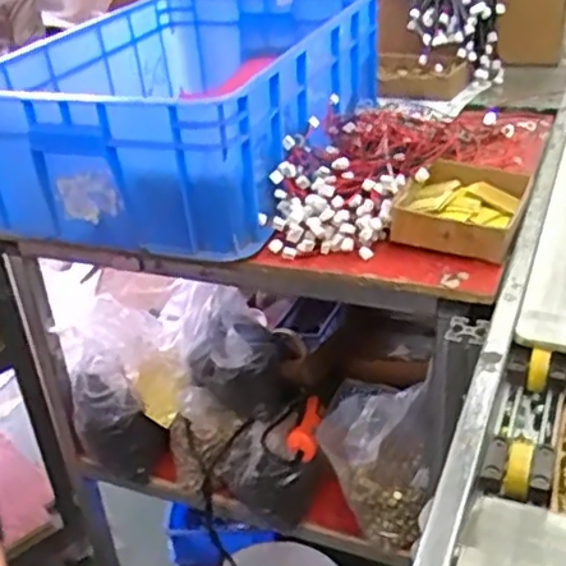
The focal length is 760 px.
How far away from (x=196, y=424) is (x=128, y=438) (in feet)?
0.425

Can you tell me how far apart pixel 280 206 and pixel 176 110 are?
19.7 centimetres

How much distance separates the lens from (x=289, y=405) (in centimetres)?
122.9

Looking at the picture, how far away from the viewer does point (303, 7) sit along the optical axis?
49.52 inches

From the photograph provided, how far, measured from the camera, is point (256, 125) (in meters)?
0.877

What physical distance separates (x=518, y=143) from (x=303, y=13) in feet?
1.364

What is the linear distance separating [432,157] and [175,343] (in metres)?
0.468

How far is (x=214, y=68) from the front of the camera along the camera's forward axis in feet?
4.433

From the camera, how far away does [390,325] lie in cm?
127.0

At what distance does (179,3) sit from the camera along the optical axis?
1.339 m

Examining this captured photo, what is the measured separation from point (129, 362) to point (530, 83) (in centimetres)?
84.8

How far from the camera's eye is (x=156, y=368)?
117.3 cm

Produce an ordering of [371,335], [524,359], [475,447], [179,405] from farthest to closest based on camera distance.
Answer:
1. [371,335]
2. [179,405]
3. [524,359]
4. [475,447]

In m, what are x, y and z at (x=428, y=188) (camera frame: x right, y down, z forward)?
(0.178, -0.116, 0.937)

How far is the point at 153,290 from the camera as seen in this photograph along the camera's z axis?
1.286 metres

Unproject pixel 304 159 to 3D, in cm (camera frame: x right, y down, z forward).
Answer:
(2.7, -15.4, 95.4)

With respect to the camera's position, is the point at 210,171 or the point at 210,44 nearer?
the point at 210,171

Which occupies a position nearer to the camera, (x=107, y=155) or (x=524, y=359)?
(x=524, y=359)

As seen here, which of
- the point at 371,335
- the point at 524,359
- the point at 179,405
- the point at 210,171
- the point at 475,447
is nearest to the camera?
the point at 475,447

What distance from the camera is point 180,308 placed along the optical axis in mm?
1420

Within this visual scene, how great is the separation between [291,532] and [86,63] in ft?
2.614

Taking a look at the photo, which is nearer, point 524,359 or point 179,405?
point 524,359

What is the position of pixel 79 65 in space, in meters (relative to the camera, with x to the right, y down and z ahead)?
(-0.322, -0.343, 1.211)
